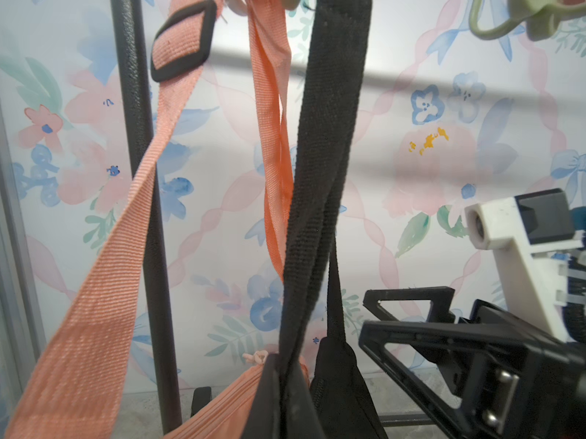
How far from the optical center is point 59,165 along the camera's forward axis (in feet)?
1.015

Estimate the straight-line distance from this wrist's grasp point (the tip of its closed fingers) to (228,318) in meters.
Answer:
0.348

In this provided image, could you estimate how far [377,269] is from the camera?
45.5 centimetres

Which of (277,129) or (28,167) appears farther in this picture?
(28,167)

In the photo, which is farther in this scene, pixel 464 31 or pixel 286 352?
pixel 464 31

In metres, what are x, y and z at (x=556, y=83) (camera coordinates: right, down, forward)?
(0.457, -0.222, 0.453)

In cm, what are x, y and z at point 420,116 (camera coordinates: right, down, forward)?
(20.6, -15.7, 41.3)

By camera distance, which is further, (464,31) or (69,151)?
(464,31)

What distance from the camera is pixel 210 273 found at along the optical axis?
0.387 metres

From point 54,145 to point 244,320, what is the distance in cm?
35.5

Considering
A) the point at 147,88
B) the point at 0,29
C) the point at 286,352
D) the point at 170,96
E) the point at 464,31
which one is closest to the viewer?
the point at 286,352

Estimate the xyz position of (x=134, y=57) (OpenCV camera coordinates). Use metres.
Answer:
(-0.089, -0.085, 0.135)

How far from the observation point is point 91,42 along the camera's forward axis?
0.293 metres

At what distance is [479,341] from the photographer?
5.13 inches

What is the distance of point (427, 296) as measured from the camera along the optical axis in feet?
0.754

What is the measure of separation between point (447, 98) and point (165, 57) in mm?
453

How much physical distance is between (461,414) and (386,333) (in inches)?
1.89

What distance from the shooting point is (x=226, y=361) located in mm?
423

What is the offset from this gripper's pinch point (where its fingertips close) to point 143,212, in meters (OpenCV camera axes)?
(-0.062, -0.055, 0.011)

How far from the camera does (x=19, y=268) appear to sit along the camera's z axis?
1.032 feet

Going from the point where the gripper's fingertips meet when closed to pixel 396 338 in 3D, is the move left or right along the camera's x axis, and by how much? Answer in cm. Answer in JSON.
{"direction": "right", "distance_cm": 6.4}

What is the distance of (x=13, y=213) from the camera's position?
0.303 meters

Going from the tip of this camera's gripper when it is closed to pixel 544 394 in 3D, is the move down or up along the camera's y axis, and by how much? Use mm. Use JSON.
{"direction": "down", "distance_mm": 21}

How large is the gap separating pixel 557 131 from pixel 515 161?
0.302ft

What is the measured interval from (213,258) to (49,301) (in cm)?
23.9

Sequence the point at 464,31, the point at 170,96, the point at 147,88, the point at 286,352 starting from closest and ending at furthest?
the point at 286,352 < the point at 170,96 < the point at 147,88 < the point at 464,31

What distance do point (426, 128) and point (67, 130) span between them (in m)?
0.525
